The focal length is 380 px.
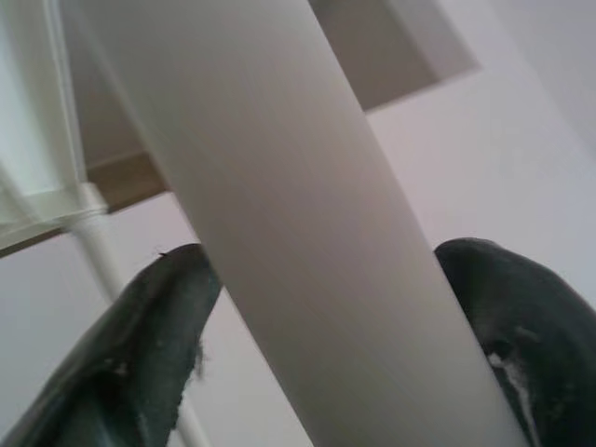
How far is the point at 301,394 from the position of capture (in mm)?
66

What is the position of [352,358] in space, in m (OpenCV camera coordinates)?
(0.009, 0.023, 0.062)

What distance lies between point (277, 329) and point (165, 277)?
0.076 ft

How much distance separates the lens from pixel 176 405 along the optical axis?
0.07 metres

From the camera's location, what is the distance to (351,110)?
2.70 inches

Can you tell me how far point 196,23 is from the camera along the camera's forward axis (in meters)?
0.06

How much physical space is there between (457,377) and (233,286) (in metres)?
0.04

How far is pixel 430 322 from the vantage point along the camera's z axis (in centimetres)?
6.5

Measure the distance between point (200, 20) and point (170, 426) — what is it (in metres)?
0.07

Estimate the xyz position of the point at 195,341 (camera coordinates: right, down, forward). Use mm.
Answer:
(-20, 24, 74)

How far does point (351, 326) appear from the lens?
0.202 feet

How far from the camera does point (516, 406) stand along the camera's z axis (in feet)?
0.20

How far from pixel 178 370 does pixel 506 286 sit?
0.06 meters

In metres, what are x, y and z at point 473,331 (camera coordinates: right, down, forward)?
(0.033, 0.022, 0.071)

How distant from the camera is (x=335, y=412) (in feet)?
0.21

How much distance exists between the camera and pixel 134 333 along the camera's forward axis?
0.202 ft

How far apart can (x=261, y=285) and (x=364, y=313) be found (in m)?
0.02
